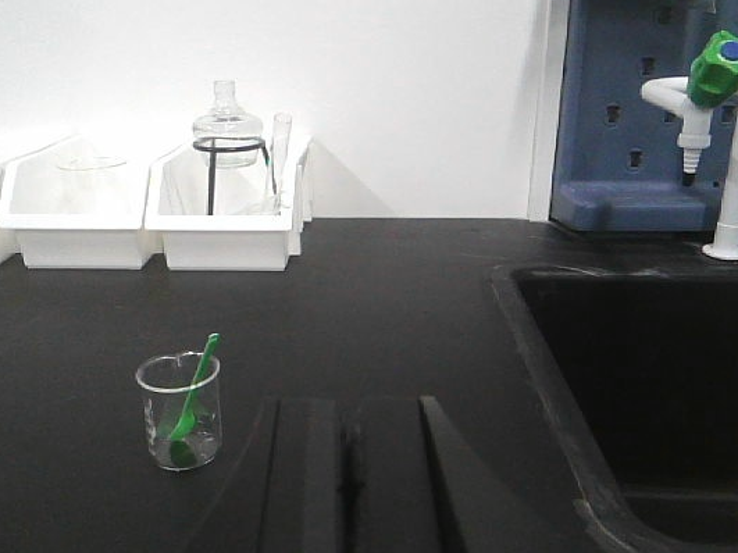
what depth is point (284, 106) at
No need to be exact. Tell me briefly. Somewhere near 877 mm.
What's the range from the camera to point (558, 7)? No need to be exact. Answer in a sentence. I'd estimate 819 mm.
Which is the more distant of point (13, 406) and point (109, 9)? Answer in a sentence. I'd go with point (109, 9).
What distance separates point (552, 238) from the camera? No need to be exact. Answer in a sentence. That's 832 mm.
